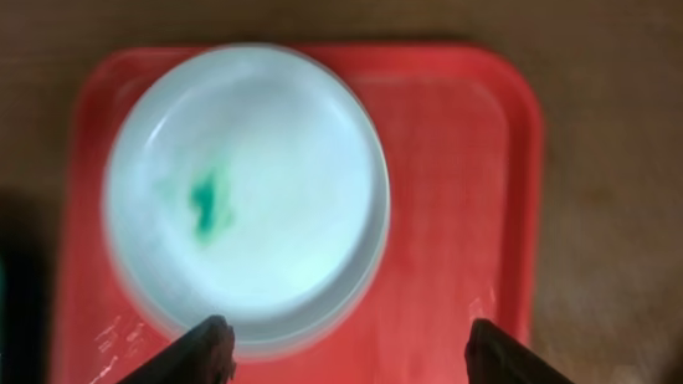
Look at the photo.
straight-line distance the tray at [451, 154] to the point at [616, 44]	0.112 m
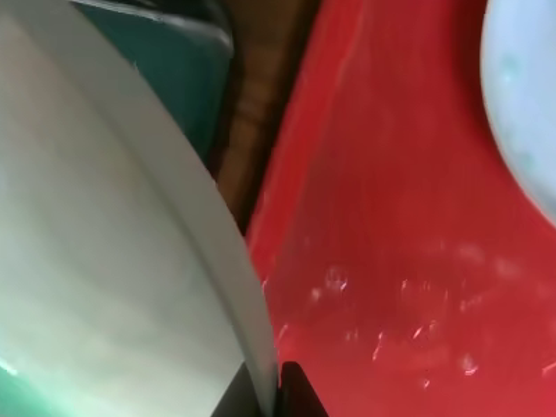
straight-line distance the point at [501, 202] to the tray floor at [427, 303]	0.057 m
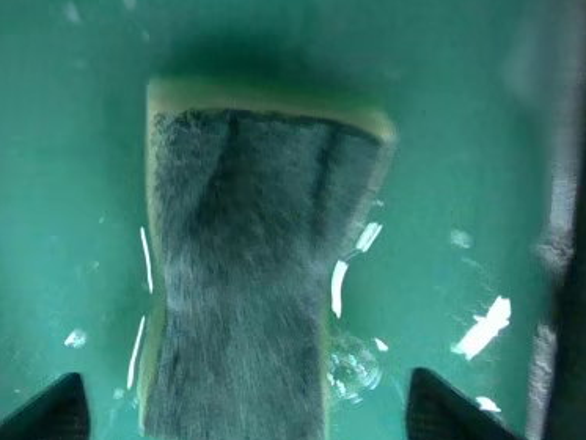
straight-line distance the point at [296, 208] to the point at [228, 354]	0.042 m
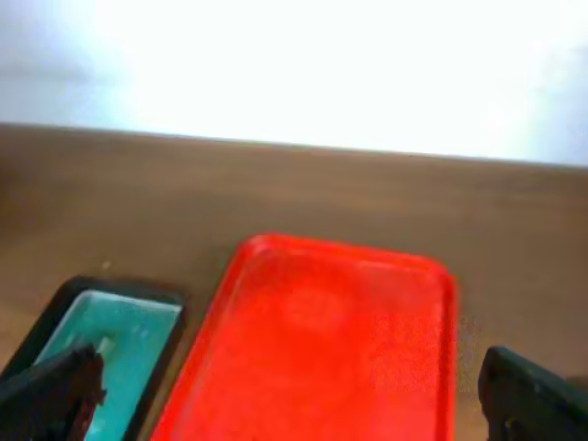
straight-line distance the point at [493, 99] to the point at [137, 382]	0.629 m
